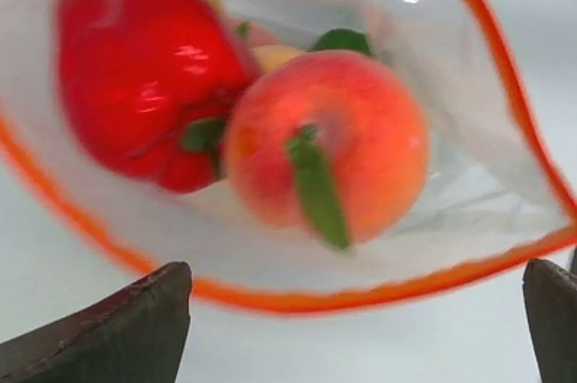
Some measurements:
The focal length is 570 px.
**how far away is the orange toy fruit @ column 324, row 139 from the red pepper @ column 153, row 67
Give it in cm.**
approx. 7 cm

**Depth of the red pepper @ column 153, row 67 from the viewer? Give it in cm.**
approx. 21 cm

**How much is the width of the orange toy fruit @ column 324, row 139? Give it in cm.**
approx. 7 cm

